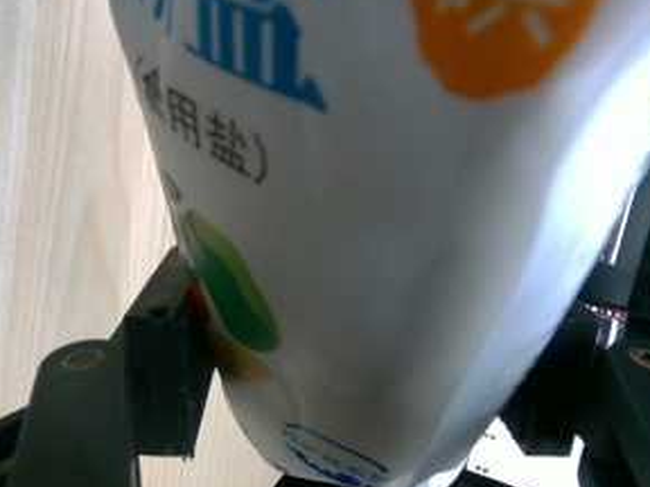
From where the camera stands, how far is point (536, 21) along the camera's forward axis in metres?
0.039

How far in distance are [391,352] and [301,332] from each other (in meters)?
0.012

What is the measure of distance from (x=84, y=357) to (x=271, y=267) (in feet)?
0.102

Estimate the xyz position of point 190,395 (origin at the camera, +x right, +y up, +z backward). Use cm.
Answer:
(-2.2, -2.5, -7.9)

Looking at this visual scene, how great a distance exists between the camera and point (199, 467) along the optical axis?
32.8 cm

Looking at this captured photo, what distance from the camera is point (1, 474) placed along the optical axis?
0.060 metres

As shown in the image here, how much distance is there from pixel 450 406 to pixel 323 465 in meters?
0.027

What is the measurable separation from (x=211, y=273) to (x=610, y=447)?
2.40 inches

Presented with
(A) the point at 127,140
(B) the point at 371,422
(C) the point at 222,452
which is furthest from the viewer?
(C) the point at 222,452

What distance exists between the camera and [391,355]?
0.209ft

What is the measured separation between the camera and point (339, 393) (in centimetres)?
7.1

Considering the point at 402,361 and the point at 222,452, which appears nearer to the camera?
the point at 402,361

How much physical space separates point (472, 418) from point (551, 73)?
0.169 ft

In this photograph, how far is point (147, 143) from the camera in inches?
8.50

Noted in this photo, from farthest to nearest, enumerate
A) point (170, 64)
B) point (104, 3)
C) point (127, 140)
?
point (127, 140), point (104, 3), point (170, 64)

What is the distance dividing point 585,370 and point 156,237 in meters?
0.200

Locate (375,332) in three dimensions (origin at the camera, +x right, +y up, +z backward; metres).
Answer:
(0.006, -0.011, -0.062)

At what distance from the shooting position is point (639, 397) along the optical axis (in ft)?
0.211

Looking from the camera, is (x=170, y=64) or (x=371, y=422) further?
(x=371, y=422)

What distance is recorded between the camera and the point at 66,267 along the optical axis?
0.607ft

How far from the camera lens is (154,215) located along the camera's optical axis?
0.756 ft

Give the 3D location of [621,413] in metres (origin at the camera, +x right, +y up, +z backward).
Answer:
(0.038, -0.022, -0.065)

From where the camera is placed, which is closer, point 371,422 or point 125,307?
point 371,422
